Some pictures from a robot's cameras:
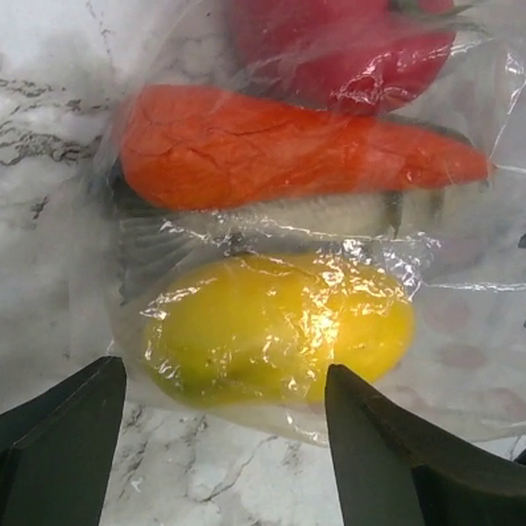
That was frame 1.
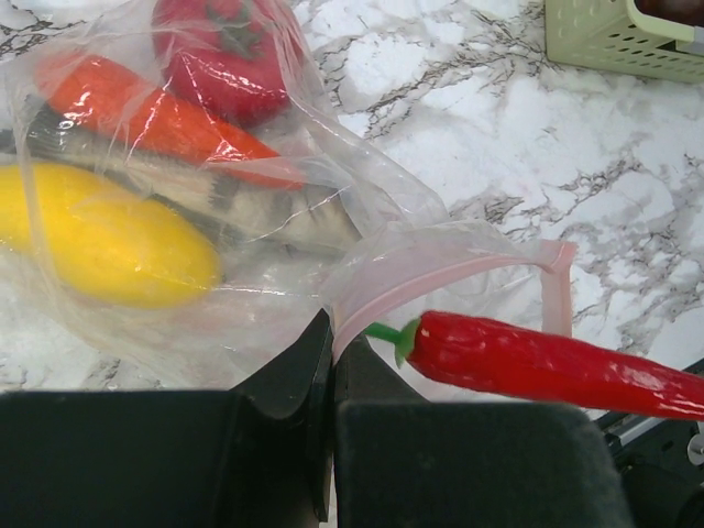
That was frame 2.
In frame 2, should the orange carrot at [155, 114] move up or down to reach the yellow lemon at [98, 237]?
down
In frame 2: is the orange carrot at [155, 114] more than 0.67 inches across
yes
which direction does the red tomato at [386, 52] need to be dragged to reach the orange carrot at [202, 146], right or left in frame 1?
left
